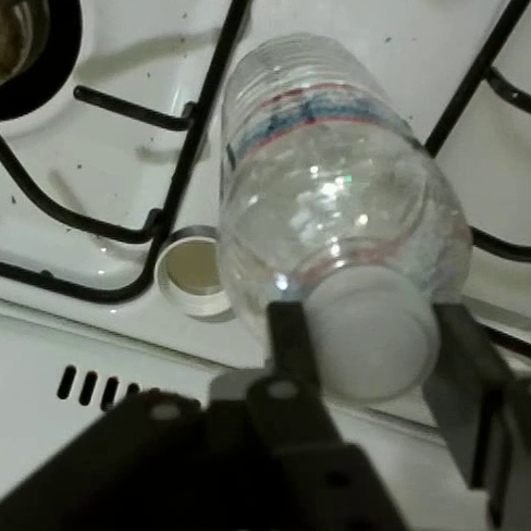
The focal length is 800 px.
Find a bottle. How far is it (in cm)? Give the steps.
Location: (345, 226)
Edge pixels: (229, 295), (425, 151)
Size in pixels = sqrt((425 - 229)^2 + (295 - 151)^2) = 243 px
Real size ≈ 5.8 cm
Depth = focal length * real size / size in pixels = 800 * 5.8 / 243 = 19.1 cm
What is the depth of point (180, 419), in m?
0.12
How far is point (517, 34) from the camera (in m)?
0.33
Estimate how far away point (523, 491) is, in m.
0.11
